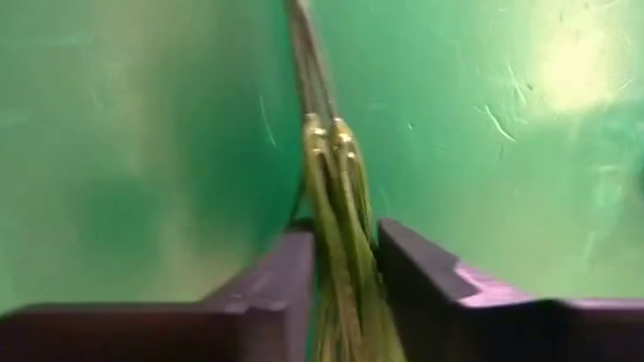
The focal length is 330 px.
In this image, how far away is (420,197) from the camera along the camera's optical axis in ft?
0.45

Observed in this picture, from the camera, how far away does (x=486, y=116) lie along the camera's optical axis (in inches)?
5.42

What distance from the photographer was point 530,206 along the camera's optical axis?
15.2 cm

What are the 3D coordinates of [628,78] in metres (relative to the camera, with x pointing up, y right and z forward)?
(0.046, 0.137, 0.148)

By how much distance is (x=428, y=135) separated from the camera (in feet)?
0.43

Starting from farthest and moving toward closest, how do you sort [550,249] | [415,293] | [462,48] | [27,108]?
[550,249]
[462,48]
[27,108]
[415,293]

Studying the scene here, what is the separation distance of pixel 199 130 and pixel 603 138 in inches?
6.91

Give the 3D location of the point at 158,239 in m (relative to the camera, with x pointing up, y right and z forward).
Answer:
(-0.020, -0.057, 0.115)

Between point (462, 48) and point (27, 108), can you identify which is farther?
point (462, 48)

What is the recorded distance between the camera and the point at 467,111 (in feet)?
0.44

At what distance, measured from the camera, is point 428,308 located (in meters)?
0.07

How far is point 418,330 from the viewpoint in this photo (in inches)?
3.00

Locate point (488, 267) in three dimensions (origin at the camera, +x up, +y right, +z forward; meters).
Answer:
(-0.039, 0.075, 0.150)

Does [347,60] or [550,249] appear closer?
[347,60]

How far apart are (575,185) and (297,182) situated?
0.13 meters

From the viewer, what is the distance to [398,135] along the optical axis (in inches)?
5.07

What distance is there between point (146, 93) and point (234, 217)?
4.9cm

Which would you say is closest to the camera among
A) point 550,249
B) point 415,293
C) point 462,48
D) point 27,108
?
point 415,293

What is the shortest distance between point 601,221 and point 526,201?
4.8 centimetres

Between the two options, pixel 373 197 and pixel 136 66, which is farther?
pixel 373 197

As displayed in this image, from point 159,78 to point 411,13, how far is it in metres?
0.09

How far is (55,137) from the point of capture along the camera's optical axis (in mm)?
102

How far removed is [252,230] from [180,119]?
0.147 feet
